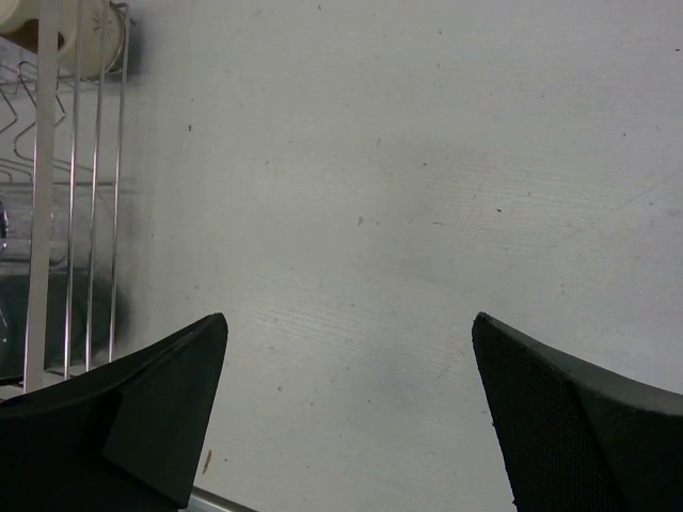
If I'm looking through this camera, how far away is the beige cup at (91, 48)? Give it in cm. Round it. Use a full sentence. The range from the camera to the beige cup at (91, 48) is 37 cm.
What's the range from the camera to the surface at (148, 360)? Give it in cm. Round it. Use a full sentence. The distance from the camera to the surface at (148, 360) is 10 cm.
Assess if the surface at (180, 266) is at a larger distance from the camera than the surface at (354, 257). Reply YES or NO. YES
Quick one: depth of the surface at (179, 314)? Give it in cm. Round it. Use a full sentence. The scene depth at the surface at (179, 314) is 40 cm.
the depth at the surface at (329, 140)? Give it in cm. Round it. Use a full sentence. The distance from the camera to the surface at (329, 140) is 35 cm.
Camera-to-surface at (490, 146) range? Give it in cm. Round it. Use a full sentence. The surface at (490, 146) has a depth from the camera of 31 cm.
